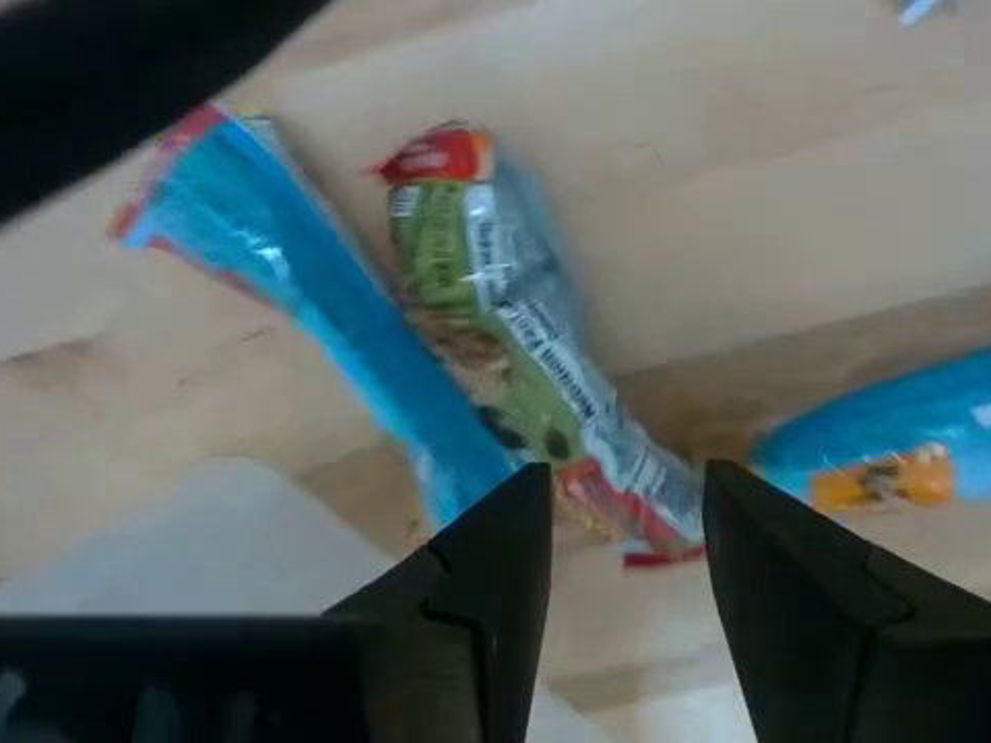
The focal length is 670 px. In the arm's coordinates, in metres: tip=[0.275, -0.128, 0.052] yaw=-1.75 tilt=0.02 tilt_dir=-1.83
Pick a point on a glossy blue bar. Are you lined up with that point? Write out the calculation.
Glossy blue bar: pixel (310, 310)
Spot straight below the gripper: (612, 392)
Offset right in the image ≈ -0.066 m
Offset up in the image ≈ 0.020 m
Image right, in the arm's axes = (cos(yaw), sin(yaw)) = (cos(-1.75), sin(-1.75)) = (-0.178, -0.984)
Image up, in the arm's axes = (-sin(yaw), cos(yaw)) = (0.984, -0.178)
Move = offset right × image right + offset up × image up = -0.066 × (-0.178, -0.984) + 0.020 × (0.984, -0.178) = (0.031, 0.061) m
Goal = tip + move = (0.275, -0.128) + (0.031, 0.061) = (0.306, -0.067) m
Distance to move = √(0.031² + 0.061²) = 0.068 m
Lined up (within 0.02 m)? 0.068 ≥ 0.02, so no
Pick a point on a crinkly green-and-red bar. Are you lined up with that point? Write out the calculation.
Crinkly green-and-red bar: pixel (517, 353)
Spot straight below the gripper: (612, 392)
Offset right in the image ≈ -0.022 m
Offset up in the image ≈ 0.009 m
Image right, in the arm's axes = (cos(yaw), sin(yaw)) = (cos(-1.75), sin(-1.75)) = (-0.178, -0.984)
Image up, in the arm's axes = (-sin(yaw), cos(yaw)) = (0.984, -0.178)
Move = offset right × image right + offset up × image up = -0.022 × (-0.178, -0.984) + 0.009 × (0.984, -0.178) = (0.013, 0.020) m
Goal = tip + move = (0.275, -0.128) + (0.013, 0.020) = (0.288, -0.108) m
Distance to move = √(0.013² + 0.020²) = 0.024 m
Lined up (within 0.02 m)? 0.024 ≥ 0.02, so no
